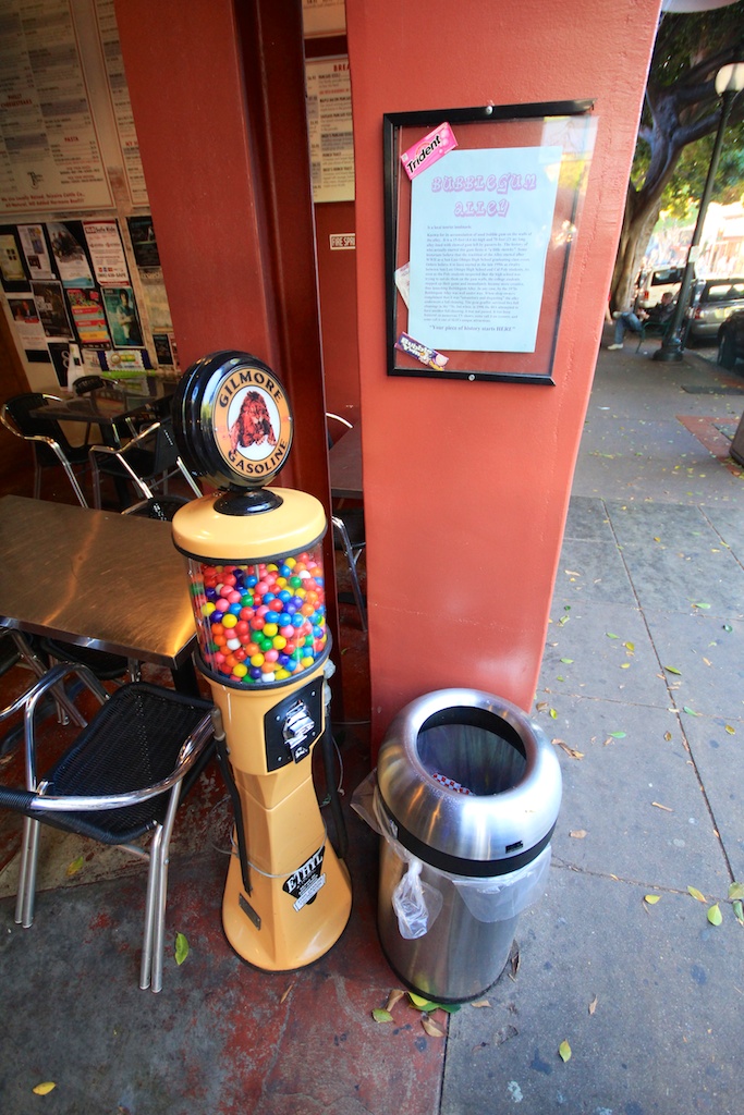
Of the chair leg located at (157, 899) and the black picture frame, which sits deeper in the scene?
Comparing the black picture frame and the chair leg located at (157, 899), the more distant object is the chair leg.
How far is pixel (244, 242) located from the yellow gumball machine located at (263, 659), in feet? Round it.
As the crow flies, pixel (244, 242) to the yellow gumball machine located at (263, 659) is 3 ft.
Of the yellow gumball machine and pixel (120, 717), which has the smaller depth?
The nearer to the camera, of the yellow gumball machine and pixel (120, 717), is the yellow gumball machine.
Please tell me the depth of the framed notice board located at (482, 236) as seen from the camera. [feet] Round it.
The distance from the camera to the framed notice board located at (482, 236) is 4 ft.
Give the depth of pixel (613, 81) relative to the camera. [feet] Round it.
The camera's distance to pixel (613, 81) comes out to 3 ft.
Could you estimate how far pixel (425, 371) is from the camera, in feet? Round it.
The camera is separated from pixel (425, 371) by 4 ft.
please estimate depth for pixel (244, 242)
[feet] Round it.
Pixel (244, 242) has a depth from the camera of 5 ft.
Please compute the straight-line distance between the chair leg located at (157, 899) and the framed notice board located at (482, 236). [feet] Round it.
Straight-line distance, the chair leg located at (157, 899) to the framed notice board located at (482, 236): 5 ft.
